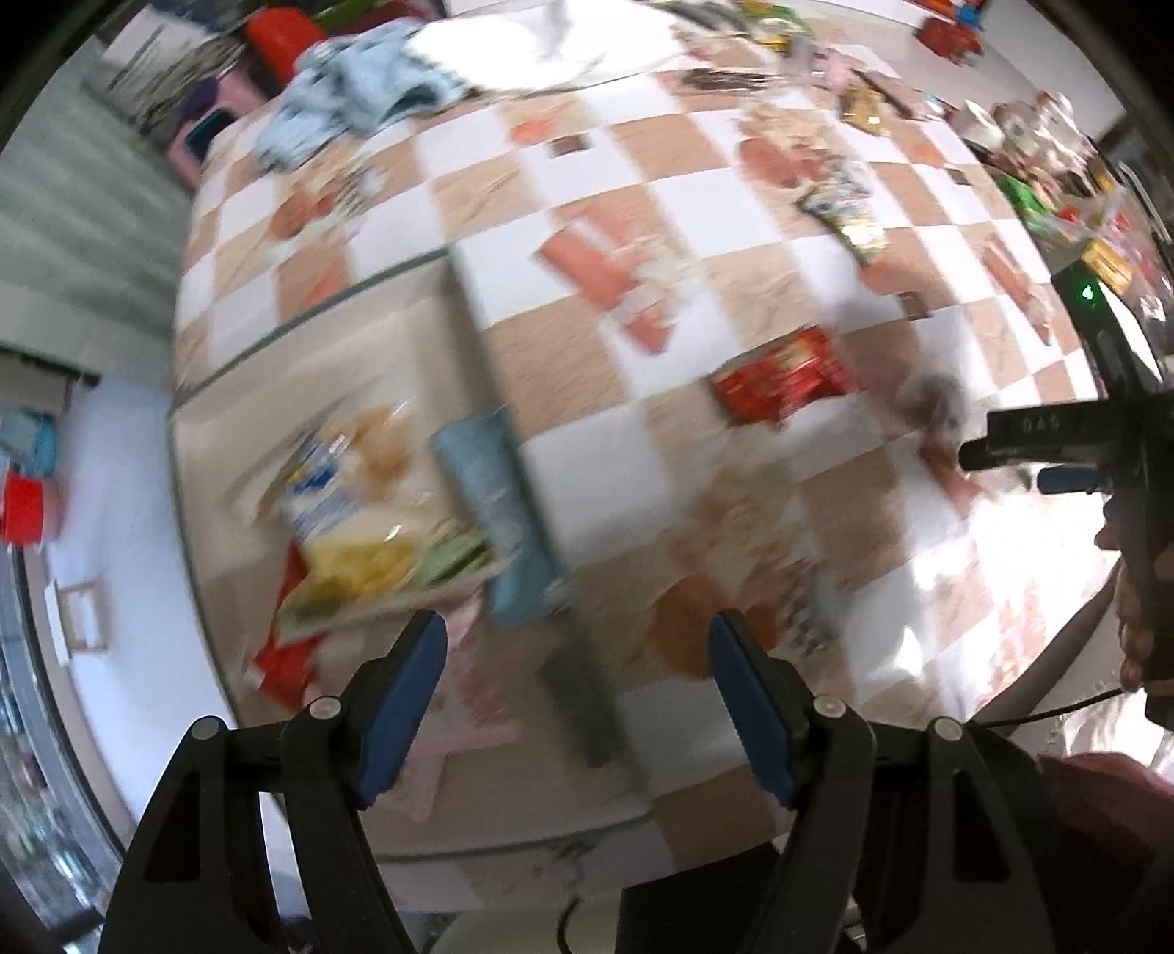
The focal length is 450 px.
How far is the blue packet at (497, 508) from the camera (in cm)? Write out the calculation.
Actual span ≈ 9.3 cm
Endpoints: (465, 419), (537, 620)
Span in the image = √((537 - 465)² + (620 - 419)²) = 214 px
Depth = focal length × actual span / span in the image = 450 × 9.3 / 214 = 19.6 cm
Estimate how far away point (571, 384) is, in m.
0.206
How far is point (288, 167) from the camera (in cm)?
22.7
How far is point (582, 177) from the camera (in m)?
0.215
